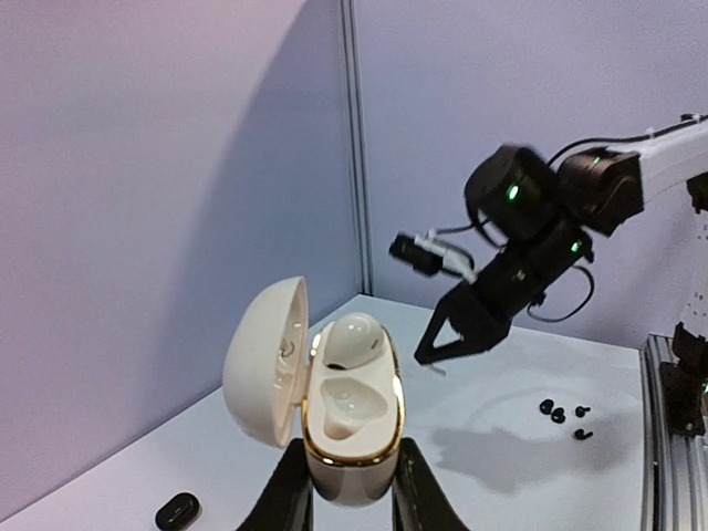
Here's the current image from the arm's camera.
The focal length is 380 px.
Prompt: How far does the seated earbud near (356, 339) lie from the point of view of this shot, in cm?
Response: It's roughly 9.4cm from the lens.

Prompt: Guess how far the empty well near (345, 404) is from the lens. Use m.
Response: Estimated at 0.082m.

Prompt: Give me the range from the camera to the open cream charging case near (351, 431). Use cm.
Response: The depth is 7.7cm.

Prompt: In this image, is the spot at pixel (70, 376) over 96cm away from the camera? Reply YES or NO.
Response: NO.

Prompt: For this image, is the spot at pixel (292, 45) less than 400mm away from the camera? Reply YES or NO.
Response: NO.

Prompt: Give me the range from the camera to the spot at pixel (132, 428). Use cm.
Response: It's about 50.2cm away.

